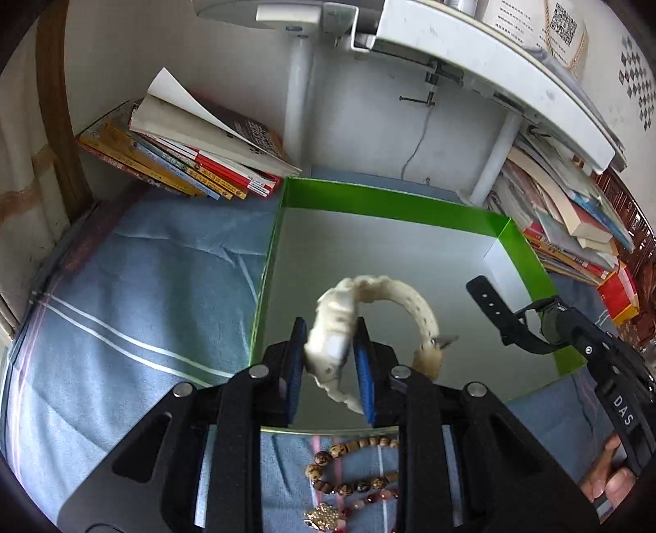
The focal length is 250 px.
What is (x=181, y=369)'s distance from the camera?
154 millimetres

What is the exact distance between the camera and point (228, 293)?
0.707 feet

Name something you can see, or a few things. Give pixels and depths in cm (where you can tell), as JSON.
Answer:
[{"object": "box", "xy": [369, 262], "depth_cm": 25.8}, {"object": "bead bracelet", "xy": [355, 468]}]

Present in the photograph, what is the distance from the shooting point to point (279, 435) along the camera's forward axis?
5.59 inches

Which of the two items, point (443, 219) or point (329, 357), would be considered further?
point (443, 219)

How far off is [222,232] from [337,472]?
10.00 inches

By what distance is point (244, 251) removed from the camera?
0.251m

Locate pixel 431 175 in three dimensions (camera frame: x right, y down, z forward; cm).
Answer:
(20.6, -16.8, 45.2)

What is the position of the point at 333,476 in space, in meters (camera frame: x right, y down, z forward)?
(0.004, 0.146, 0.124)

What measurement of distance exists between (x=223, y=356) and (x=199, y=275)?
8.7 centimetres

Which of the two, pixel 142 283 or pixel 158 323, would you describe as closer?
pixel 158 323

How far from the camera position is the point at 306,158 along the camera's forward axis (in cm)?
42.2

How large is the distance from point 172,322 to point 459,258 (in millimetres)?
311

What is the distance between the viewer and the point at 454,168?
1.423 feet

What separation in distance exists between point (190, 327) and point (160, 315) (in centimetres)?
3.1

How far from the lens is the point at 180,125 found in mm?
208

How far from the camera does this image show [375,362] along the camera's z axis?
8.4 centimetres

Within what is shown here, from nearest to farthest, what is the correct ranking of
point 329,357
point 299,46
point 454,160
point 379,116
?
point 329,357
point 299,46
point 379,116
point 454,160
